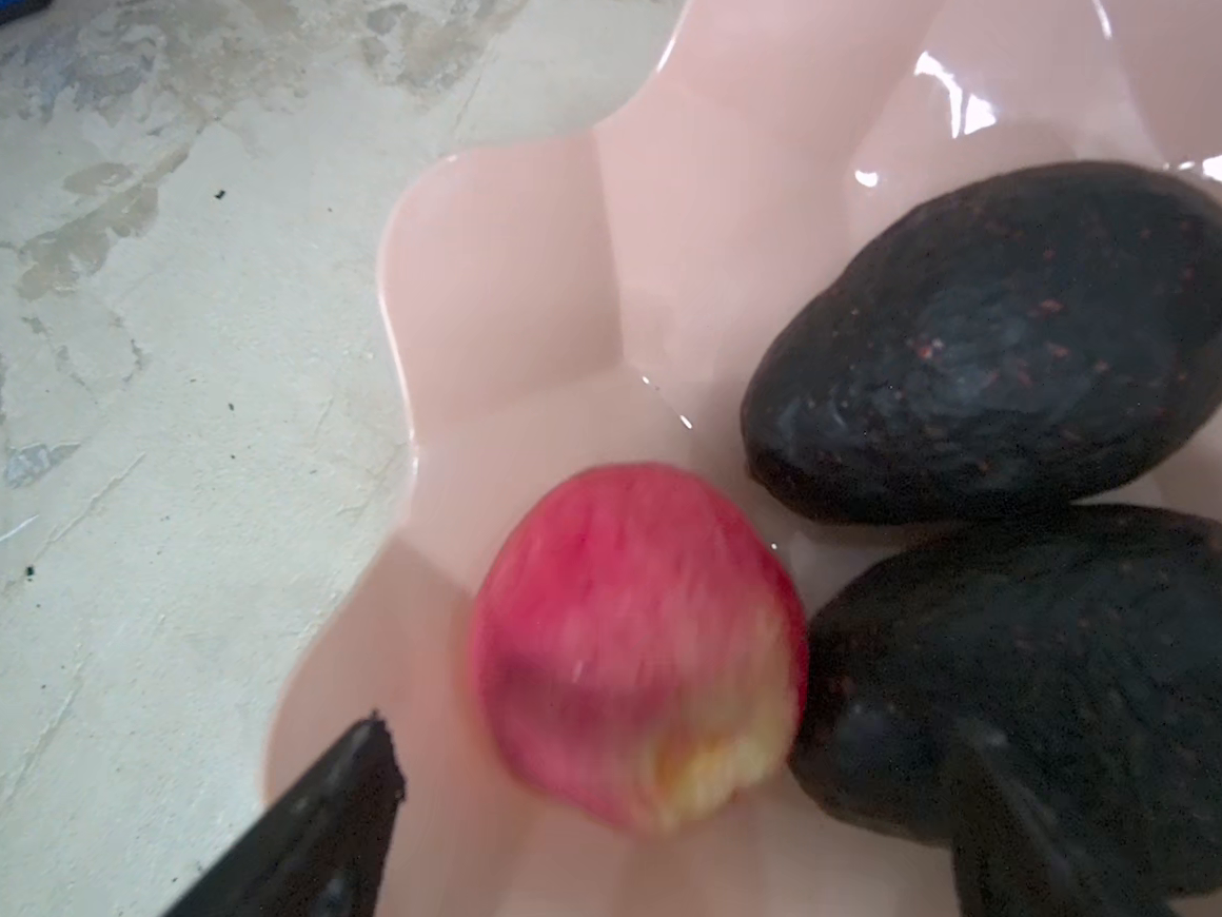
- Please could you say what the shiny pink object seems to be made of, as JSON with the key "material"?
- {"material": "glossy plastic or ceramic"}
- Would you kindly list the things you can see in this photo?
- I can see a pink bowl, a red and yellow fruit, two dark avocados, two dark gripper tips and a pale, worn surface.
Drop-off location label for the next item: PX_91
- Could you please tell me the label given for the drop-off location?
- It is PX_91.
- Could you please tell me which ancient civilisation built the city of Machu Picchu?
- Machu Picchu was built by the Inca civilisation.
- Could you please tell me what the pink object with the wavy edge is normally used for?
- It is normally used for holding or serving food.
- 4 cm of clearance, enough for the apple near column 631, row 638? (yes/no)
- No
